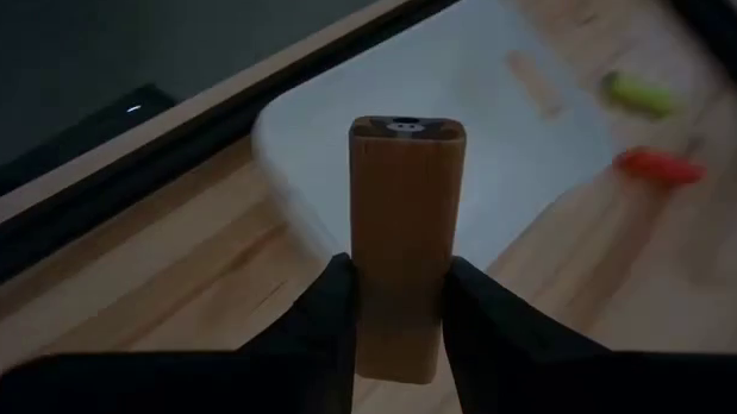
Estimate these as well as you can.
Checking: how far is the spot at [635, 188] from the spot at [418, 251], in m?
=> 0.361 m
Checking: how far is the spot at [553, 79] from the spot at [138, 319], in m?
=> 0.298 m
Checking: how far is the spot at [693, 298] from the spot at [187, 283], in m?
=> 0.419 m
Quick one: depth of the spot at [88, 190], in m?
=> 0.211 m
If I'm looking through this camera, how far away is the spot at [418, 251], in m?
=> 0.091 m
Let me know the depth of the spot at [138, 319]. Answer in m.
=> 0.215 m
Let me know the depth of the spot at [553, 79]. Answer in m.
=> 0.259 m
